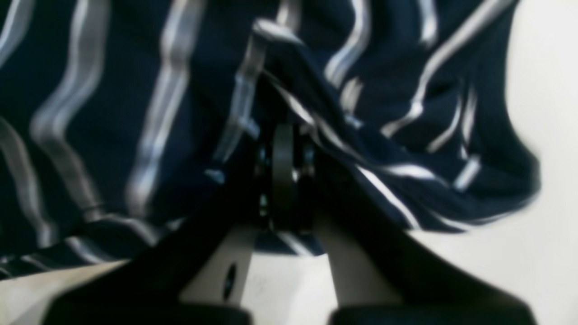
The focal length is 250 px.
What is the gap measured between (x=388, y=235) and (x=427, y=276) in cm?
1.2

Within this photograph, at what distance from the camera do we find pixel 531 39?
0.419 ft

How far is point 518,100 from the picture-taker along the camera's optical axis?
138 mm

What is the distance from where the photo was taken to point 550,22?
0.126 m

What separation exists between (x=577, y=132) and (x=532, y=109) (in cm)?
4.9

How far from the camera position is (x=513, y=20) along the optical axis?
4.76 inches

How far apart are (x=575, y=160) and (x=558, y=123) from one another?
0.041 meters

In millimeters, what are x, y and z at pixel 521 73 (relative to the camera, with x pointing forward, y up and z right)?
(133, 49, 126)

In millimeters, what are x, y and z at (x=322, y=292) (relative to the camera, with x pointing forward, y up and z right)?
(183, -96, 24)

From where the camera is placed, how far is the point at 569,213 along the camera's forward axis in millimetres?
189

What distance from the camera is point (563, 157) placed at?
0.543 feet

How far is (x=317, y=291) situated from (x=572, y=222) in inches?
8.32

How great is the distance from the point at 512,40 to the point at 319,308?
8.13 inches

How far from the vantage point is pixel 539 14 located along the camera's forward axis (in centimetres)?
12.4

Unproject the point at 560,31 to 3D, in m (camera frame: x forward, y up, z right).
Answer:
(0.129, 0.070, 0.144)

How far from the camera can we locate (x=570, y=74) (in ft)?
0.459

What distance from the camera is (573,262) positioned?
0.695 ft
